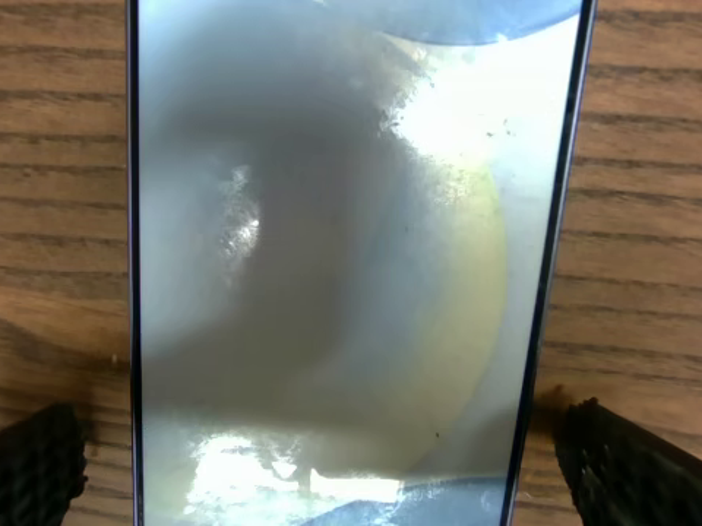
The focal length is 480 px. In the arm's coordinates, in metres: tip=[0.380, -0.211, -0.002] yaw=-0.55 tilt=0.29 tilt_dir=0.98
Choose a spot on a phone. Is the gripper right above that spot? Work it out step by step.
Phone: pixel (351, 124)
Where the gripper would land: (308, 421)
Offset right in the image ≈ 0.008 m
Offset up in the image ≈ 0.060 m
Image right, in the arm's axes = (cos(yaw), sin(yaw)) = (cos(-0.55), sin(-0.55)) = (0.853, -0.523)
Image up, in the arm's axes = (-sin(yaw), cos(yaw)) = (0.523, 0.853)
Move = offset right · image right + offset up · image up = 0.008 · (0.853, -0.523) + 0.060 · (0.523, 0.853) = (0.038, 0.047) m
New position = tip + move = (0.380, -0.211) + (0.038, 0.047) = (0.418, -0.164) m
Length of the move = √(0.038² + 0.047²) = 0.060 m
Lined up (within 0.02 m)? 0.060 ≥ 0.02, so no
